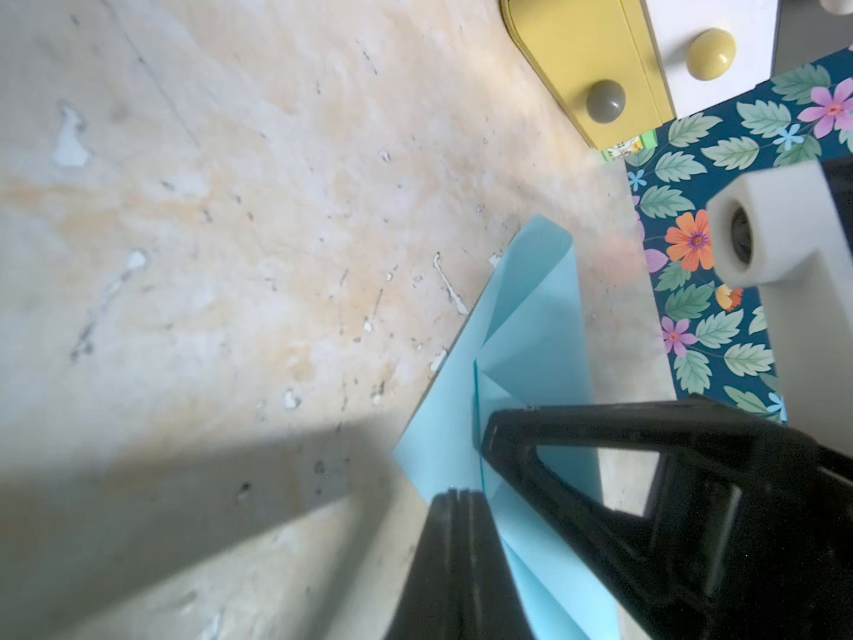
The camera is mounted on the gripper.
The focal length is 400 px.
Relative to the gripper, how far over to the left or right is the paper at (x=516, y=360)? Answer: 1.9 cm right
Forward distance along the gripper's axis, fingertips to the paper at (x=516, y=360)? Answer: 5.6 cm
